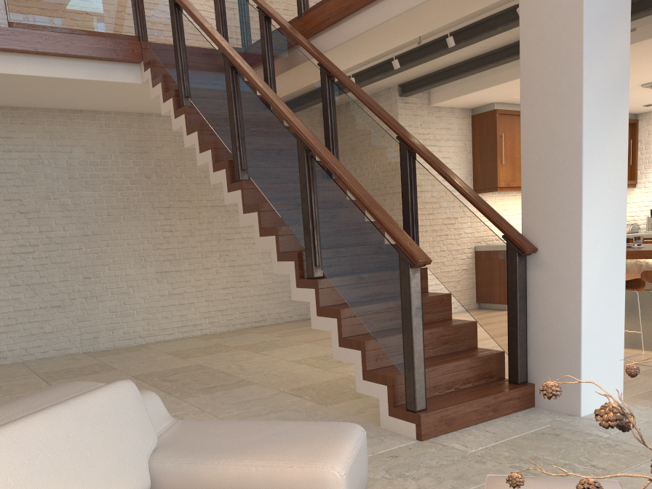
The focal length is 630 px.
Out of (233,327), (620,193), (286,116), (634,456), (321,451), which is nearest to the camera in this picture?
(321,451)

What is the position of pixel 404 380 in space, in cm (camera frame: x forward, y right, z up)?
(378, 48, -82)

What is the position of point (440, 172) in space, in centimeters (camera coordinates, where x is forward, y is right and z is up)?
(459, 80, 49)

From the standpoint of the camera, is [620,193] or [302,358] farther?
[302,358]

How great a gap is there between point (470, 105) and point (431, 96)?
0.59 metres

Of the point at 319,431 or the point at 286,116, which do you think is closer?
the point at 319,431

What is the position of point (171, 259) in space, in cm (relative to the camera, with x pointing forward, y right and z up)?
(845, -203, -20)

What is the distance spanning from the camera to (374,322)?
392 centimetres

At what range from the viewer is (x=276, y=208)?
4.85 meters

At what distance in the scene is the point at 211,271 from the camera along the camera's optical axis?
8.74 metres

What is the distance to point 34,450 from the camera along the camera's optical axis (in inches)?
67.1

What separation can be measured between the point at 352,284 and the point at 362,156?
64.9 inches

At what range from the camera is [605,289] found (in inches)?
154

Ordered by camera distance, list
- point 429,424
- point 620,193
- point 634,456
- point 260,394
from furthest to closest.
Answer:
point 260,394 > point 620,193 > point 429,424 > point 634,456

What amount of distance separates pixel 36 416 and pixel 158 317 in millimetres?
6678

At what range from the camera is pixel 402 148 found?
4938mm

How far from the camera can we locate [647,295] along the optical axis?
5.60 metres

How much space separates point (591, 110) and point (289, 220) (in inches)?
81.9

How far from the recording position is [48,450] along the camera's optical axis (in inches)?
68.7

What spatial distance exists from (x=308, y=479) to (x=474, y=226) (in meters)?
2.82

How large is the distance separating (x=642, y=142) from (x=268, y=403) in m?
8.68

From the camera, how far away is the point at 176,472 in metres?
2.08

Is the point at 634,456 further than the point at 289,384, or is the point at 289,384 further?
the point at 289,384
